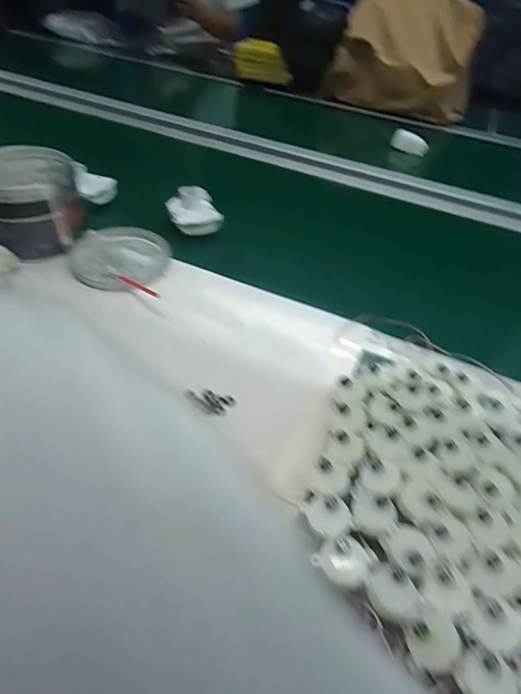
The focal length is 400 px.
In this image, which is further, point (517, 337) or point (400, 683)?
point (517, 337)

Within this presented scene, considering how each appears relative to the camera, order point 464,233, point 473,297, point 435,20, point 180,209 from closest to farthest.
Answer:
point 180,209 → point 464,233 → point 473,297 → point 435,20

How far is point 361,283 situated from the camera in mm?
920

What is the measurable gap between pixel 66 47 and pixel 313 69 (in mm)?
819

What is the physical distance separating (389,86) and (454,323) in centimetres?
67.3

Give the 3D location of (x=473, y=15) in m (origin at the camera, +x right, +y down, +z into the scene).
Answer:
(0.567, -0.880, 1.062)

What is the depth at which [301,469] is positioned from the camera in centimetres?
34.1

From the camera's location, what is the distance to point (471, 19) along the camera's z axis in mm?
1060

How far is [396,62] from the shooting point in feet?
3.411

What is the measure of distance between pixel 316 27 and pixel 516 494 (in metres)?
1.331

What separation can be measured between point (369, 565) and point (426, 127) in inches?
47.84

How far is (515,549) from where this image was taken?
0.300 m

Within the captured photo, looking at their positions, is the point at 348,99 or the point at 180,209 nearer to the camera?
the point at 180,209

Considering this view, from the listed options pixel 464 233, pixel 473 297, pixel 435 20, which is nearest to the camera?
pixel 464 233

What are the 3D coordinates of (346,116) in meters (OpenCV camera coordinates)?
(0.243, -0.654, 1.132)

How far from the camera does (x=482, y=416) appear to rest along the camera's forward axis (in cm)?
38.2

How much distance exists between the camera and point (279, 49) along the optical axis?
3.821ft

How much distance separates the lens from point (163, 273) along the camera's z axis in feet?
1.757

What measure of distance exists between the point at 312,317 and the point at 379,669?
0.338 metres

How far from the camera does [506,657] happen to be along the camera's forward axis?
254mm

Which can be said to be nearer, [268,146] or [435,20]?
[268,146]

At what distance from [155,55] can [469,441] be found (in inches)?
64.24

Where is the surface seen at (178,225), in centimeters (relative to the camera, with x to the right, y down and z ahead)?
(-12.0, -17.9, 58.9)
